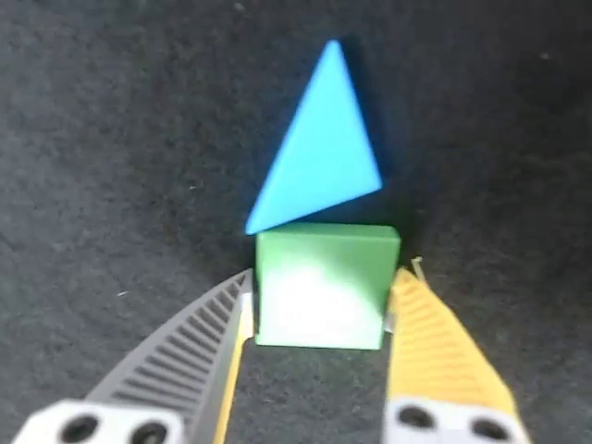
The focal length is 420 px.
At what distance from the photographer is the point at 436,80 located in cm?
9.2

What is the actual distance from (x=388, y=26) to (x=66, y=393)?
0.14 m

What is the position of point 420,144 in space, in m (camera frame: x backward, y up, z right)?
(-0.099, 0.017, 0.031)

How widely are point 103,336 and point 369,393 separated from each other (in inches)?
3.25

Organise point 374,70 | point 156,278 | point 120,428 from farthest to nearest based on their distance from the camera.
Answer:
1. point 156,278
2. point 374,70
3. point 120,428

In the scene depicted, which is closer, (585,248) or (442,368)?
(442,368)

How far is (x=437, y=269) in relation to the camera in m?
0.12

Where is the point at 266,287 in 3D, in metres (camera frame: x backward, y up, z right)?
(-0.112, -0.019, -0.005)

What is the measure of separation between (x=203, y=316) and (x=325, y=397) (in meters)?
0.06

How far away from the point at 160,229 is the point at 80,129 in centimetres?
3.0

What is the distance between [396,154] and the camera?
0.10 m

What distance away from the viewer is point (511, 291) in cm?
11.6

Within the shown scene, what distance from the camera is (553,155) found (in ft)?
0.33

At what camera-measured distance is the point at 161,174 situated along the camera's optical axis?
0.341 ft

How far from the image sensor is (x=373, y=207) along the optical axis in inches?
4.25

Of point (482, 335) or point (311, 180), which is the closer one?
point (311, 180)

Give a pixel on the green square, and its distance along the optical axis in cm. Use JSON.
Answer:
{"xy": [324, 268], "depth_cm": 11.1}

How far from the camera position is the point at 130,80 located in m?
0.09
